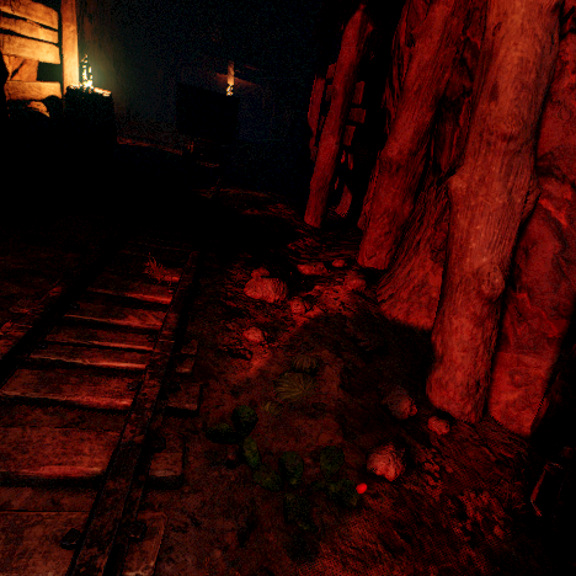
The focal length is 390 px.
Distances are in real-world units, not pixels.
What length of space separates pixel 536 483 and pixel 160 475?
5.74 feet

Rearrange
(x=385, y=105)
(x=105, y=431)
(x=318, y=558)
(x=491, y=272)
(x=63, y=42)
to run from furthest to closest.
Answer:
(x=63, y=42)
(x=385, y=105)
(x=491, y=272)
(x=105, y=431)
(x=318, y=558)

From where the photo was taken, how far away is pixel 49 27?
7.58 m

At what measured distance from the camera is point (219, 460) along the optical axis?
1.78 m

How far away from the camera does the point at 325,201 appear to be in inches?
232

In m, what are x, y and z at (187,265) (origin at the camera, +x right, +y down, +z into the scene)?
(-0.83, -0.18, 3.44)

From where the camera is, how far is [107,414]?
195 cm

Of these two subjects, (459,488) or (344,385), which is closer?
(459,488)

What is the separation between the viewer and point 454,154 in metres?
3.24

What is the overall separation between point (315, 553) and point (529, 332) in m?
1.78

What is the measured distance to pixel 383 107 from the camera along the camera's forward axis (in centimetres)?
604

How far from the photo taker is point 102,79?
33.9 feet

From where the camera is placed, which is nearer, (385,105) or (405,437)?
(405,437)

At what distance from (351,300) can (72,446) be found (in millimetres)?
2290

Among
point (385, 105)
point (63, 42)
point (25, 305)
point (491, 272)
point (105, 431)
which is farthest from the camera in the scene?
point (63, 42)

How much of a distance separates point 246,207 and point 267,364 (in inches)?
159

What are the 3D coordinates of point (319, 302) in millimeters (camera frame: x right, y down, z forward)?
(272, 128, 3287)

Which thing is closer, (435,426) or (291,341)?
(435,426)

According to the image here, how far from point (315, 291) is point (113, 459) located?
2315mm

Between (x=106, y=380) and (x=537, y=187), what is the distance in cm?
268

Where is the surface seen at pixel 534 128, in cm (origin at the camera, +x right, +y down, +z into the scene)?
(148, -94, 235)

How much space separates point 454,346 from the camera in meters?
2.30

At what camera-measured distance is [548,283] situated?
2.29 meters
